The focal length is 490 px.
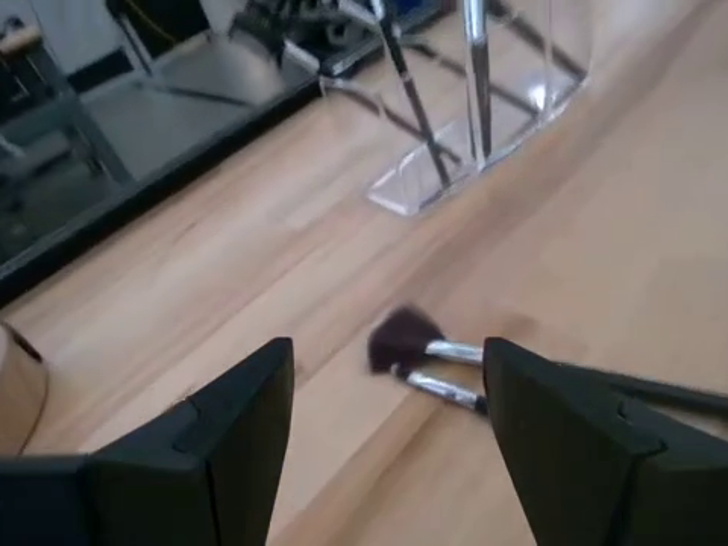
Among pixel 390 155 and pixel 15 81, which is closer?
pixel 390 155

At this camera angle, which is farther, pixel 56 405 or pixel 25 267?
pixel 25 267

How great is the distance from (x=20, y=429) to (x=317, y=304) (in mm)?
159

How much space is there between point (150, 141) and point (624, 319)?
10.543 feet

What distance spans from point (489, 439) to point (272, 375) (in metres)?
0.121

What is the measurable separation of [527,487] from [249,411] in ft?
0.170

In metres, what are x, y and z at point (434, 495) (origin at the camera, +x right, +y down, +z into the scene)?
(0.024, 0.077, 0.170)

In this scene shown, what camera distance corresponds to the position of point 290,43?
26.2 cm

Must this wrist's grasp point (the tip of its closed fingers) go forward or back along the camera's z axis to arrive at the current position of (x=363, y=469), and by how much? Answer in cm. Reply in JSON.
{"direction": "forward", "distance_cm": 7.3}

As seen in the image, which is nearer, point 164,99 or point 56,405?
point 56,405

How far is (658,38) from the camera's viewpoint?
376mm

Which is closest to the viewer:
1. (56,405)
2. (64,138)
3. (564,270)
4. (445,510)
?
(445,510)

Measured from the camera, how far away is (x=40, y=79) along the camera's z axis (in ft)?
7.636

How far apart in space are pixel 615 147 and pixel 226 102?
124.57 inches

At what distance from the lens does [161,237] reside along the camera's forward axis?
1.171ft

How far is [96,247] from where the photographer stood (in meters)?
0.372

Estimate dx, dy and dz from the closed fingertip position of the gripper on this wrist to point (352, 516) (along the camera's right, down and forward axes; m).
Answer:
(-0.010, 0.065, 0.061)

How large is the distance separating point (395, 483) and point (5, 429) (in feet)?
0.625

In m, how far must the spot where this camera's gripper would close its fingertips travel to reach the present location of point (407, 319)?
0.120

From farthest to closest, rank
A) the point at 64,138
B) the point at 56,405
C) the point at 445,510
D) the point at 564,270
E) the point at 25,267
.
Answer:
the point at 64,138
the point at 25,267
the point at 56,405
the point at 564,270
the point at 445,510

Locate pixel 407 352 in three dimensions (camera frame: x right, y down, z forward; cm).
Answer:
(1.8, 3.5, 21.4)

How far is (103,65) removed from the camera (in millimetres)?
4012

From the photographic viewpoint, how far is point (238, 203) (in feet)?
1.192

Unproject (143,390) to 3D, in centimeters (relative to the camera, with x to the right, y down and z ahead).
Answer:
(-11.2, 6.0, 24.4)

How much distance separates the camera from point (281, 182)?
14.57 inches

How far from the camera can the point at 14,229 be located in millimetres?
2437

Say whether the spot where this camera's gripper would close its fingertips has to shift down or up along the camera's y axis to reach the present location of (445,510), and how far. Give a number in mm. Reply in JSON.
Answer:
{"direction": "down", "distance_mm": 60}
